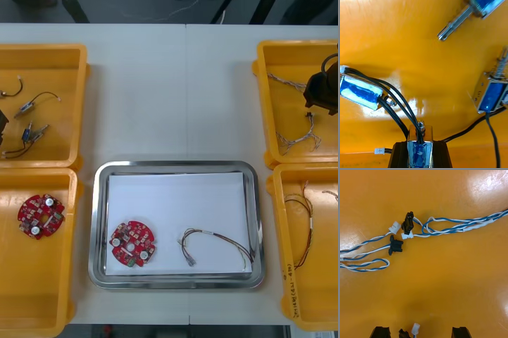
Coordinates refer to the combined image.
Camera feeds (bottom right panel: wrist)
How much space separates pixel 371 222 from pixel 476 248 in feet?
0.282

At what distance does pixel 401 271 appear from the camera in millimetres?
114

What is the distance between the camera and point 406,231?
0.307ft

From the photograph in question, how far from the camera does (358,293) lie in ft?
0.379

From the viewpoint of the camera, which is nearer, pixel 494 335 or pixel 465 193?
pixel 465 193

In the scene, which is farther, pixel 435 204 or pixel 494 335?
pixel 494 335

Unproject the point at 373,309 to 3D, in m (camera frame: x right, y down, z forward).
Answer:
(-0.045, 0.049, 0.119)

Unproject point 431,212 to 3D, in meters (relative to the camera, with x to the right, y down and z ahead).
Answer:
(0.006, -0.032, 0.108)

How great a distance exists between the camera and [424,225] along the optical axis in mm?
105

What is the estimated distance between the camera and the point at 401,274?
0.377 feet

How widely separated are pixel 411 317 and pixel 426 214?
9.1 cm

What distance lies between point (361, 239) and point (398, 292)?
53mm

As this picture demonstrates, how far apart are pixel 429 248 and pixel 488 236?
0.160 ft

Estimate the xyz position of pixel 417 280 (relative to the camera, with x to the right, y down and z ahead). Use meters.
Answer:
(-0.006, 0.023, 0.117)

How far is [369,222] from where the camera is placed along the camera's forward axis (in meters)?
0.107

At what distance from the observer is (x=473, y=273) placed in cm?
11.8

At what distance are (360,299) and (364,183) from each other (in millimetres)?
93

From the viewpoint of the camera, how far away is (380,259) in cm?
10.7

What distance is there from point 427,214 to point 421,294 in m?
0.066

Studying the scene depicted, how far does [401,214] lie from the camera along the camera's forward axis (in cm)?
10.8
